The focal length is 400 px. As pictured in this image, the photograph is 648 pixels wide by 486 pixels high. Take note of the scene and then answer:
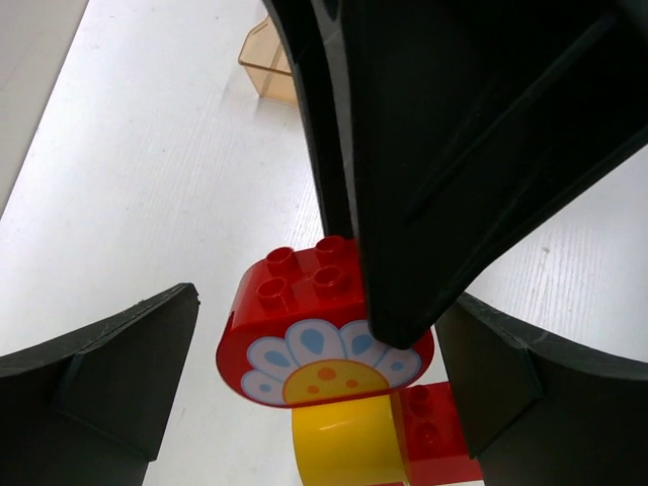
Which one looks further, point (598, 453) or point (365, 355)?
point (365, 355)

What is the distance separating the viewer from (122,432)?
9.9 cm

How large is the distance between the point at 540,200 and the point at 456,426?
9.5 cm

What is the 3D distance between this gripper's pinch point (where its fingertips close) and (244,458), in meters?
0.300

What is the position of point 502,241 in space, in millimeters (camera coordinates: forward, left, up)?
(88, -39, 2)

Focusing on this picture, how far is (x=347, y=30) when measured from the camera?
0.062m

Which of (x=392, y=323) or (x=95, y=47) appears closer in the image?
(x=392, y=323)

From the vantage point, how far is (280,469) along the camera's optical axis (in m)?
0.371

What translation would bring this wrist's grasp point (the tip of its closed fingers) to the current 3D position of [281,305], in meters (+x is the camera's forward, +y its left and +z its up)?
(-0.044, 0.006, 0.001)

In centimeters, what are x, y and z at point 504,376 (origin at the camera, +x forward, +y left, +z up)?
(9.0, -4.1, -2.9)

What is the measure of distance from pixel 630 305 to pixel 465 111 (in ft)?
1.327

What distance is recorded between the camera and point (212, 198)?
425 millimetres

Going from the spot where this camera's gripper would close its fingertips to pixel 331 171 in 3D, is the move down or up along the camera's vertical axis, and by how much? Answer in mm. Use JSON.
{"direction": "up", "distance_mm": 39}

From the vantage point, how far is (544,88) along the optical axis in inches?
2.72

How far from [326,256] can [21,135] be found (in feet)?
1.618

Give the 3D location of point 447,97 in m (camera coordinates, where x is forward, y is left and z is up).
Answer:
(0.073, -0.022, 0.028)

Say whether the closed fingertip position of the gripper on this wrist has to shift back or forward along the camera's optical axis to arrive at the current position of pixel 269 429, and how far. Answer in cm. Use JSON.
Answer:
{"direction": "forward", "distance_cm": 22.9}

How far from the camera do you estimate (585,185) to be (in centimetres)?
7.8

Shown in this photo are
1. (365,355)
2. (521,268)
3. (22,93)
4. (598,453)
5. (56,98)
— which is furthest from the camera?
(56,98)

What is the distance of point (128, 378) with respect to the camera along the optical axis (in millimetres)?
101

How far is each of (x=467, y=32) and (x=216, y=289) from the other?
0.374 meters

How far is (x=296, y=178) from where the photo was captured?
1.384 ft

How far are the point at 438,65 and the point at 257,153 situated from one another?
0.379 meters

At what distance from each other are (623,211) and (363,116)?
16.89 inches

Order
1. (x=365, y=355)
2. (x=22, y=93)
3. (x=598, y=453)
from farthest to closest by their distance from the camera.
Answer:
(x=22, y=93) → (x=365, y=355) → (x=598, y=453)

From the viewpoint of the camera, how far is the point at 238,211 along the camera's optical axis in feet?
1.379
